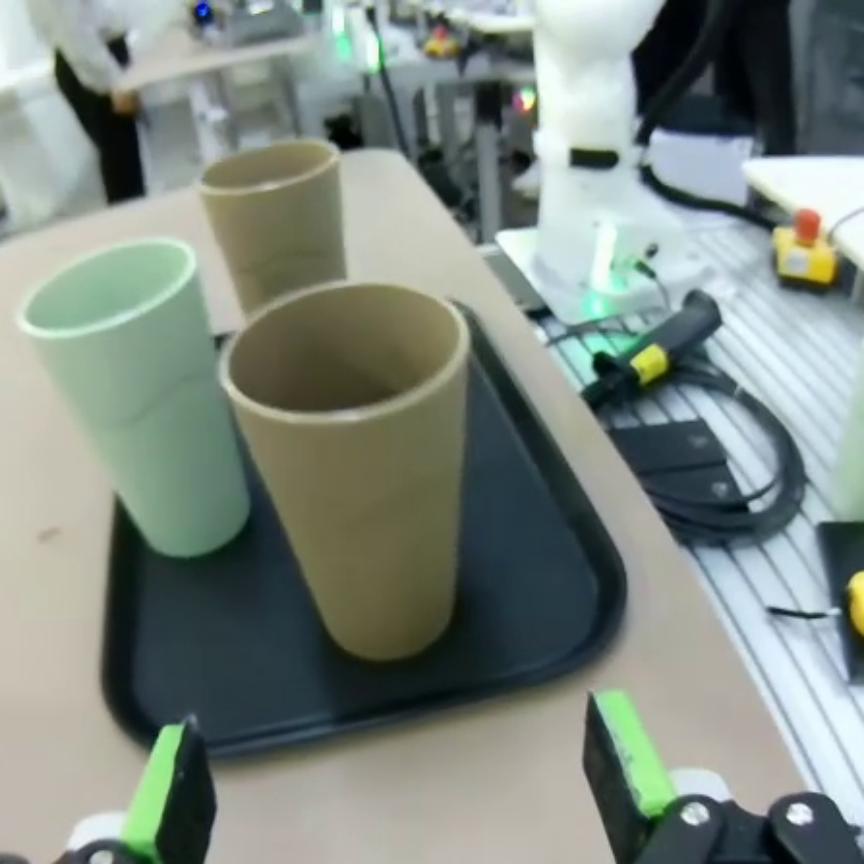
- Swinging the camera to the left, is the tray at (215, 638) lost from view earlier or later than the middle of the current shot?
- later
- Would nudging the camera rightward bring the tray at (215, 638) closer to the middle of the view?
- no
